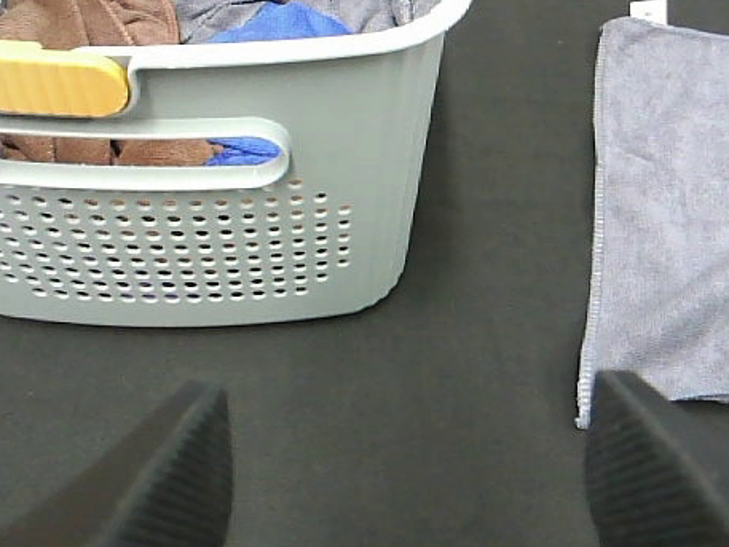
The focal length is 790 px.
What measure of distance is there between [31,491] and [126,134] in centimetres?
18.1

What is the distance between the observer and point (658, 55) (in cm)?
55.2

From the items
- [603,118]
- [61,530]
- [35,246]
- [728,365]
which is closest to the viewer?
[61,530]

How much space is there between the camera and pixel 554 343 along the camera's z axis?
1.360 feet

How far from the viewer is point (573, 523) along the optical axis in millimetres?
362

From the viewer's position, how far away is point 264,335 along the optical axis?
1.359 ft

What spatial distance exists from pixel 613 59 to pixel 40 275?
1.314ft

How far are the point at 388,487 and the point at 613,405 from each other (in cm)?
27.6

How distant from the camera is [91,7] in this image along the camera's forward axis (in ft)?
1.513

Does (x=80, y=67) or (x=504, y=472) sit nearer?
(x=80, y=67)

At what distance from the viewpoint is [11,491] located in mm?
366

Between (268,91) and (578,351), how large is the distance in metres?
0.228

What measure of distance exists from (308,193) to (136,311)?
12.3 cm

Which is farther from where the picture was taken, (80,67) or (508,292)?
(508,292)

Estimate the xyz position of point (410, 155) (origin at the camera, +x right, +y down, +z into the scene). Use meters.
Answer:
(0.019, -0.049, 0.326)

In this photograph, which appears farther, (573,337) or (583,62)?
(583,62)

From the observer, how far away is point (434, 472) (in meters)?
0.374

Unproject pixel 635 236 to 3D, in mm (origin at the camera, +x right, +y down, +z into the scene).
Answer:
(159, -21, 456)

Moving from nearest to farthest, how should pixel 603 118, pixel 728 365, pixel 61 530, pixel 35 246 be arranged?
pixel 61 530 < pixel 35 246 < pixel 728 365 < pixel 603 118

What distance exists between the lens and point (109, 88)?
0.839ft

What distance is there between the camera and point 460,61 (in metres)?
0.546

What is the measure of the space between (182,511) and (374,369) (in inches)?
12.05

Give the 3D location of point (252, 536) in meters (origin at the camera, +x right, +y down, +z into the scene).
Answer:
(-0.048, 0.114, 0.356)
